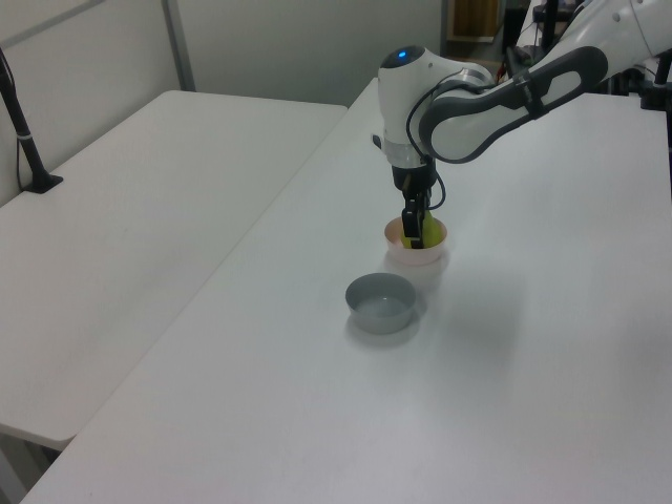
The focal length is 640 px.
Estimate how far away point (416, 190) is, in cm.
107.3
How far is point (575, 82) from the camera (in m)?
0.82
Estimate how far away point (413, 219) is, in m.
1.07
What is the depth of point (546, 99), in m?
0.84
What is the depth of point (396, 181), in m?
1.08
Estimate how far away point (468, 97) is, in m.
0.88
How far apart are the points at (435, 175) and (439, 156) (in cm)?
16.4
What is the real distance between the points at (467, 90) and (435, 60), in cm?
8.1
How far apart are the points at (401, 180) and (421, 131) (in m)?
0.16
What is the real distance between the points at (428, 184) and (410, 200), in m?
0.04
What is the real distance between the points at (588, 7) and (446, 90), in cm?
20.7
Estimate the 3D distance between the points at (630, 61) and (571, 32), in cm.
8.5
